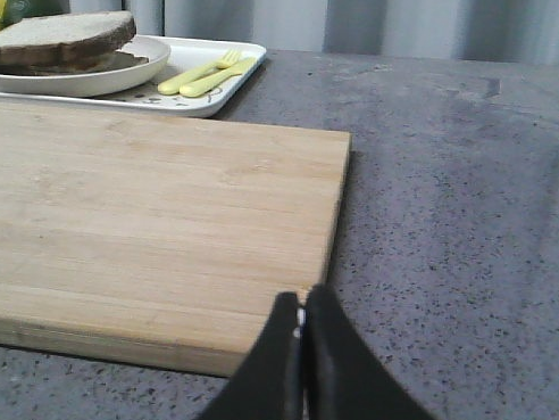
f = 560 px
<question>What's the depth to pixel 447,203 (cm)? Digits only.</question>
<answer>35.3</answer>
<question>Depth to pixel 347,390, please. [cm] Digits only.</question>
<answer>7.7</answer>
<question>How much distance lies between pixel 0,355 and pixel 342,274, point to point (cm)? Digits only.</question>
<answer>15.3</answer>
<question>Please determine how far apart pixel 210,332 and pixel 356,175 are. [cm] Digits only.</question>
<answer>19.6</answer>
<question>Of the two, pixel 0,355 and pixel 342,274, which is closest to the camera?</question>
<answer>pixel 0,355</answer>
